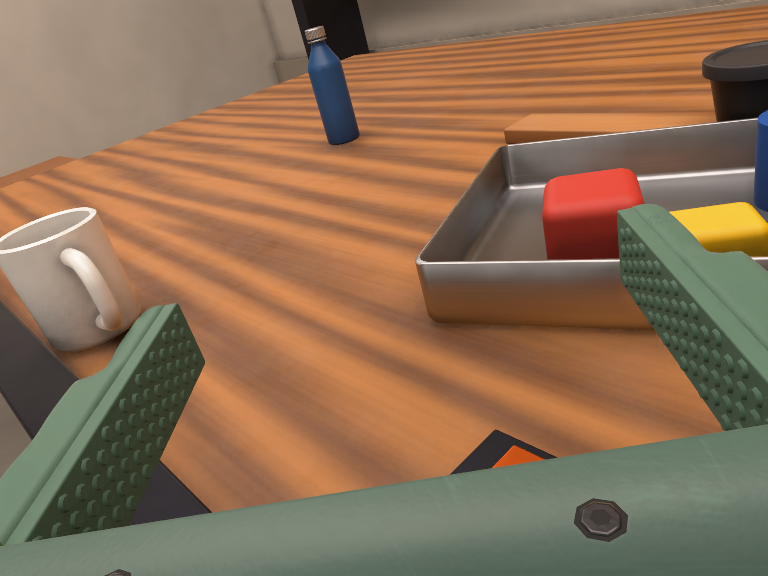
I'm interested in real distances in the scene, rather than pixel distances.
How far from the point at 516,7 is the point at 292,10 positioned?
1.179 metres

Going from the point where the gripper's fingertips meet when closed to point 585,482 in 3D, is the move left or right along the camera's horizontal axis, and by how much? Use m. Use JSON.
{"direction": "right", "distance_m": 0.017}

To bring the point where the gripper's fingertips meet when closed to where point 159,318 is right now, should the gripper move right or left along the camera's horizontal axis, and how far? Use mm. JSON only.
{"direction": "left", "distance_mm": 59}

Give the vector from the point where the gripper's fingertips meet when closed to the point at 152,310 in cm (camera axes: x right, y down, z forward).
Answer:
(-6.2, 0.5, -0.1)

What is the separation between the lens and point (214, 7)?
8.577 ft

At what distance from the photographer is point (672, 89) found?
1.929 ft

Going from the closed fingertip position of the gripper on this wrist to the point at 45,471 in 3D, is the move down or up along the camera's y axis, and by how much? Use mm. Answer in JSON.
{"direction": "down", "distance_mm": 31}

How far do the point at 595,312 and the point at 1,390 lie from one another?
328mm

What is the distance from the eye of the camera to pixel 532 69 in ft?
2.709

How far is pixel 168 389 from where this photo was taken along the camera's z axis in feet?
0.460

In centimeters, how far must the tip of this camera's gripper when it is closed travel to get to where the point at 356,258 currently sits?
26.9

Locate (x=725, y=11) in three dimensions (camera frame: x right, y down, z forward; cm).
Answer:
(48.8, -39.5, 85.3)

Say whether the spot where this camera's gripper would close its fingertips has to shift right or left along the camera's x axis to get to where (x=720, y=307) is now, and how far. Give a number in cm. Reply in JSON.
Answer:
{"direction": "right", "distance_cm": 5.3}

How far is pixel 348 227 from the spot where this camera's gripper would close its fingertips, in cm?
32.8

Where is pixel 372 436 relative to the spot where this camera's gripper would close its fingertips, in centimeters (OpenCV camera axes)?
(-0.8, 6.3, 10.4)

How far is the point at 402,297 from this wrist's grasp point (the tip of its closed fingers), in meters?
0.203

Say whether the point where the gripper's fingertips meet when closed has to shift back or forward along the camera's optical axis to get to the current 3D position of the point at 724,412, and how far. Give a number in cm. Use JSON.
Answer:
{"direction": "back", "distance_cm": 5.2}

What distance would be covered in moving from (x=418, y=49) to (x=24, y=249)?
1.084m

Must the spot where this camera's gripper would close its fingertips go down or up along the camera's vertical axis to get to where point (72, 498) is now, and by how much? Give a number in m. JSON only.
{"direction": "down", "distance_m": 0.035}

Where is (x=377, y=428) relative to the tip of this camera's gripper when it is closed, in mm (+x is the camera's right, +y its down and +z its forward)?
(-6, 60, 107)
